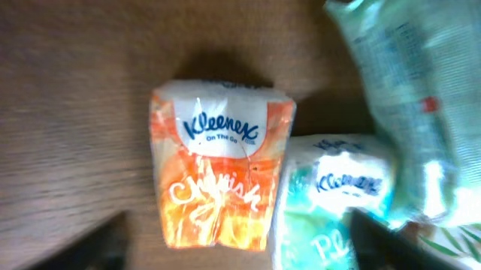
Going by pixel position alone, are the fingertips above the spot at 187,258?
Yes.
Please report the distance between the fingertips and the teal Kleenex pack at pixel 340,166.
That's about 1.8 in.
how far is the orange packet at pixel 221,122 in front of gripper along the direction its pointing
About 0.5 in.
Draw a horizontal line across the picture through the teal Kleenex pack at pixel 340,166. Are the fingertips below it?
Yes.
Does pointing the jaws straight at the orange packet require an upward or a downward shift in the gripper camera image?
It has to go up to point at the orange packet.
